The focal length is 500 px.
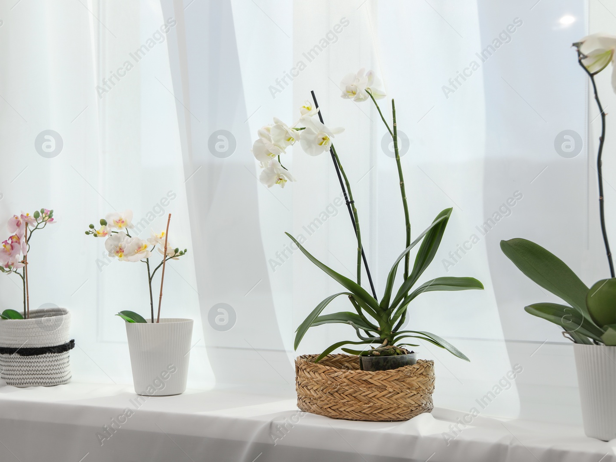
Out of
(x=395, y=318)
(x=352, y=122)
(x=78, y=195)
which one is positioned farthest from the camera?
(x=78, y=195)

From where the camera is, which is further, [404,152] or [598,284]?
[404,152]

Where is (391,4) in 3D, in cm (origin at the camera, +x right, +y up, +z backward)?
(19, 52, -116)

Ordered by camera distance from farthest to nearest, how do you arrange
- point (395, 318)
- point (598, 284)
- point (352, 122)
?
point (352, 122), point (395, 318), point (598, 284)

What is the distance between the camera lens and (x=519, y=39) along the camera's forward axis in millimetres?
1057

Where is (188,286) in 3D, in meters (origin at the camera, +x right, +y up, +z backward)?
(-0.31, -0.14, -1.30)

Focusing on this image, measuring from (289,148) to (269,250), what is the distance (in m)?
0.26

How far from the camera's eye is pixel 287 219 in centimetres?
122

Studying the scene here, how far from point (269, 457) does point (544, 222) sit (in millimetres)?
729

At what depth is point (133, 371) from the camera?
1.18m

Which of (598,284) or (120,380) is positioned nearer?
(598,284)

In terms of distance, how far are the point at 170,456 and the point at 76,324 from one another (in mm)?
522

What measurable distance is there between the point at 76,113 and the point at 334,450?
111 centimetres

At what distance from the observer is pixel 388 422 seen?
94cm

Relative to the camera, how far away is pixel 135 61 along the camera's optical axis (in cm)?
136

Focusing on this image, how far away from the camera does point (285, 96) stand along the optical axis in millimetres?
1234

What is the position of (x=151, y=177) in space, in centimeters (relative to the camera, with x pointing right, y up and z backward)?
(-42, 14, -135)

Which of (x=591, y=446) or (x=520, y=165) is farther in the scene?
(x=520, y=165)

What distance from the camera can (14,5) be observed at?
141cm

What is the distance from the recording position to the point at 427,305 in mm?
1109

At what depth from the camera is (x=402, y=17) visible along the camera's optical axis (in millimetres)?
1143

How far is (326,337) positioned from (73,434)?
0.61 metres

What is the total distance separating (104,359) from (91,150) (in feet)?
1.88
